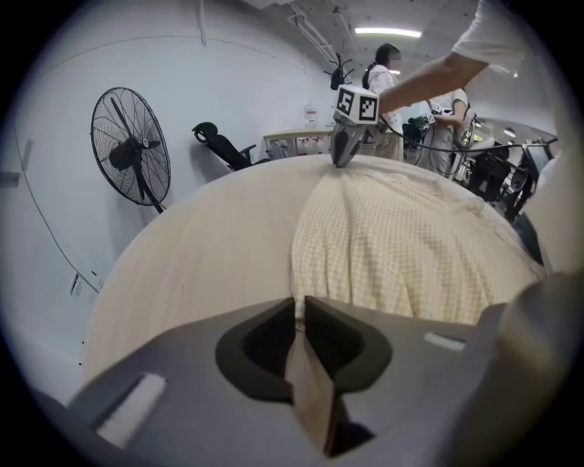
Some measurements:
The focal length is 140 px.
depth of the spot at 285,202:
25.0 cm
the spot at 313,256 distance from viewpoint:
15.4 cm
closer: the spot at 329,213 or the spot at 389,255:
The spot at 389,255
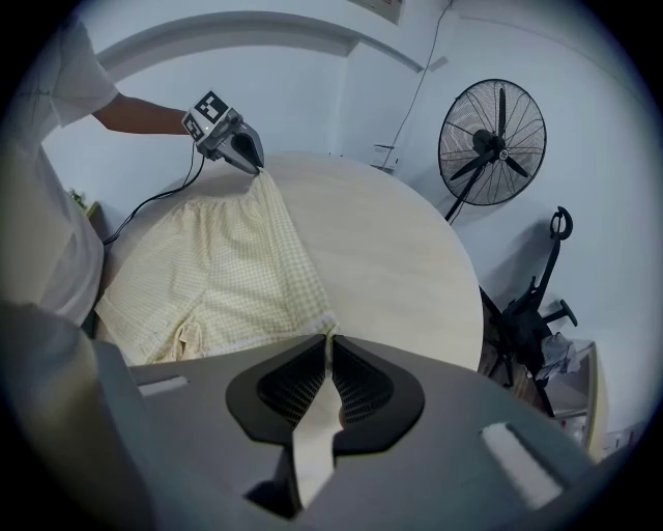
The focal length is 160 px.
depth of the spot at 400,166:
135.2 cm
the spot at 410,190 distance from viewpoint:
49.4 cm
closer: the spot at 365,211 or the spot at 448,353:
The spot at 448,353
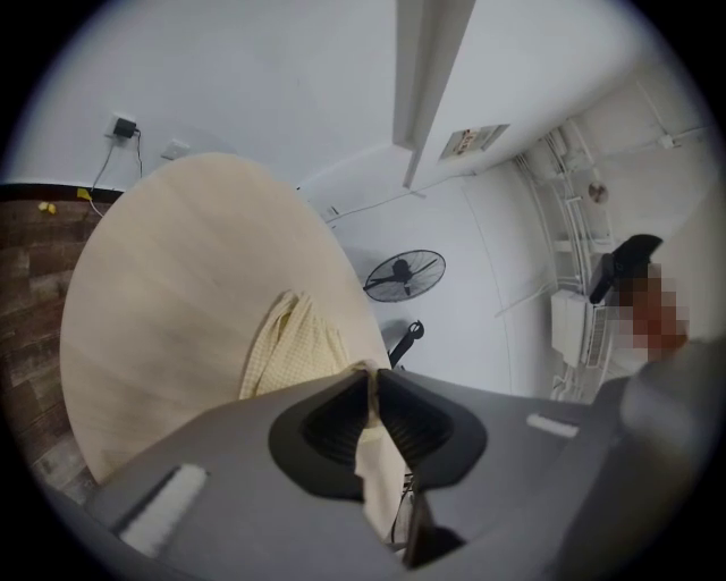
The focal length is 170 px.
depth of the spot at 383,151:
98.5 cm
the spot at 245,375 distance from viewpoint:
13.4 cm
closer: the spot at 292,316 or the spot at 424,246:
The spot at 292,316
